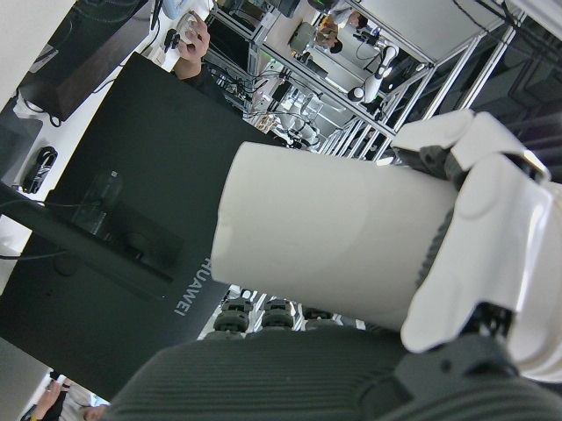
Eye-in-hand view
how far is the point at 426,132 from the point at 488,132 in real life
(in inches)
0.9

What depth would a depth sensor at the camera report for the point at 488,132 (inches)?
3.8

What distance separates the point at 66,331 from the camera (inches)?
27.3

How much farther from the viewer is the point at 75,82 than the point at 220,405 (inches)?
18.9

